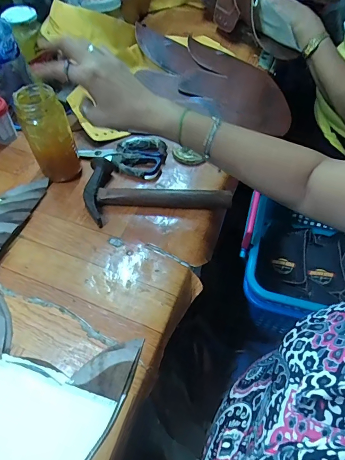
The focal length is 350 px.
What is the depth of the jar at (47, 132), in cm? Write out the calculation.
Opposite edges: (28, 85), (68, 181)
Real size ≈ 15.5 cm
Size in pixels = sqrt((68 - 28)^2 + (181 - 85)^2) = 104 px
Distance = focal length * real size / size in pixels = 350 * 15.5 / 104 = 52.2 cm
